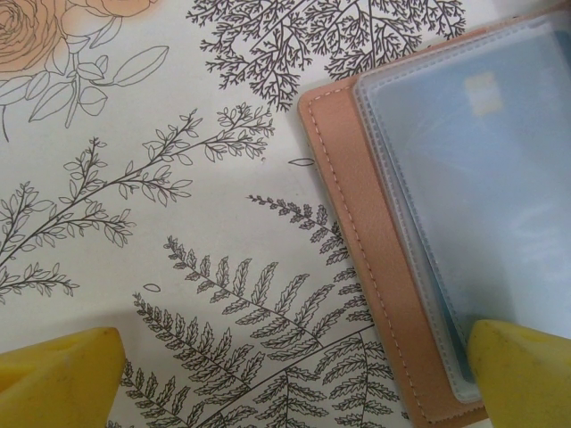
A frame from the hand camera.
1. Along the gripper's pointing direction, how far is the fingertip plane from the pale-blue card near x=486, y=179? Answer in a sentence.
Moving straight along its axis, the tool tip reaches the level of the pale-blue card near x=486, y=179 after 0.027 metres.
2. To aim straight at the card holder near x=359, y=267, how far up or down in the gripper frame should the gripper travel? Answer in a sentence.
To line the gripper up with the card holder near x=359, y=267 in its own frame, it must move 0.013 metres up.
3. Sideways and up-down adjustment to point the claw at the pale-blue card near x=486, y=179? Answer in a sentence.
For a straight-on approach to the pale-blue card near x=486, y=179, shift the end effector 0.056 metres right and 0.037 metres up.
